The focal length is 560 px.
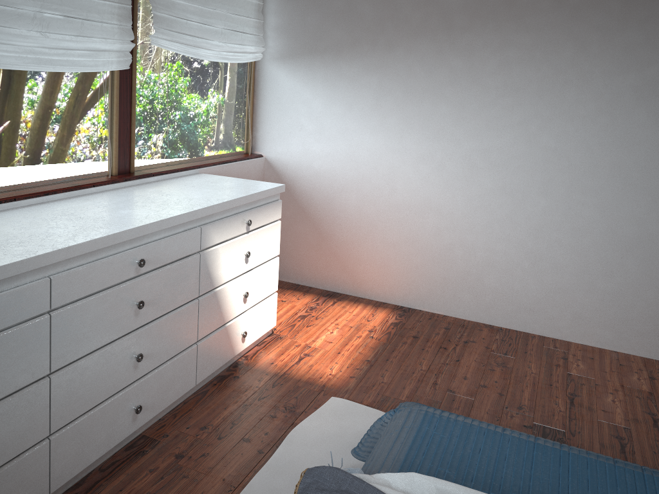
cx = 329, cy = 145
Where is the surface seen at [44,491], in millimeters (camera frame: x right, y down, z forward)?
(-925, 1122, 1820)

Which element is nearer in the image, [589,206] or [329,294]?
[589,206]

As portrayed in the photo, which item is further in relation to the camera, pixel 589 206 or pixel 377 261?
pixel 377 261

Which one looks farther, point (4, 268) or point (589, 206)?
point (589, 206)

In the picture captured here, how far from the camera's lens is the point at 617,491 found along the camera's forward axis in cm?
166

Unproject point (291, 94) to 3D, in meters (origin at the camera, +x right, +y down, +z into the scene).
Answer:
(-0.27, -0.36, 4.02)

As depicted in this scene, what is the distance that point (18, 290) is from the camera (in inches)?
65.7

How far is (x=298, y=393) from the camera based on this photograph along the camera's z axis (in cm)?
264

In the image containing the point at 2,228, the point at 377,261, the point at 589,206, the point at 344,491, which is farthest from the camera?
the point at 377,261

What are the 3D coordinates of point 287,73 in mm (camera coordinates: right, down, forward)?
(-301, -512, 4015)

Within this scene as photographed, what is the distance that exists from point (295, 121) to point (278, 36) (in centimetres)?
62

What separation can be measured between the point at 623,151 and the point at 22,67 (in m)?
3.09

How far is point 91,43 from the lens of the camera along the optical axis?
2.58 m

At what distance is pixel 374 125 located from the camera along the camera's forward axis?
149 inches

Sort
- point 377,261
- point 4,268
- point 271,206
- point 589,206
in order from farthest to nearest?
point 377,261 > point 589,206 > point 271,206 > point 4,268

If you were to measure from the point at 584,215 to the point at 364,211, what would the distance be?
1373 mm

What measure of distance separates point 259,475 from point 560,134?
7.94 feet

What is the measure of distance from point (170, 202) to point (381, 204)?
1651mm

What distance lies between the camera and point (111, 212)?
230 centimetres

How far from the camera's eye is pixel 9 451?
66.5 inches

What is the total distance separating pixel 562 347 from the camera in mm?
3302

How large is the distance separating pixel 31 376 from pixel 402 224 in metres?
2.47

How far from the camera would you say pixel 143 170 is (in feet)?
10.3
